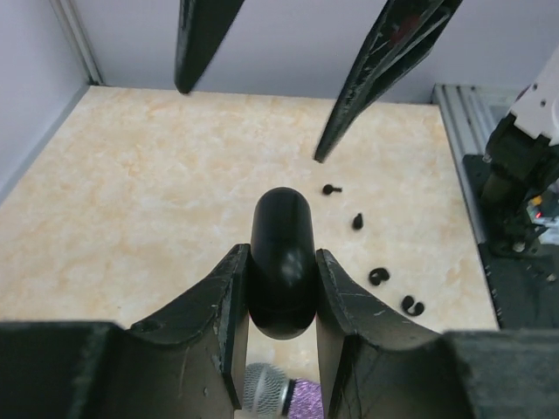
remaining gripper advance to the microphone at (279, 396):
1.3 centimeters.
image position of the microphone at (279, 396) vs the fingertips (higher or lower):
Lower.
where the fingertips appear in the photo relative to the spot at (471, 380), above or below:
Above.
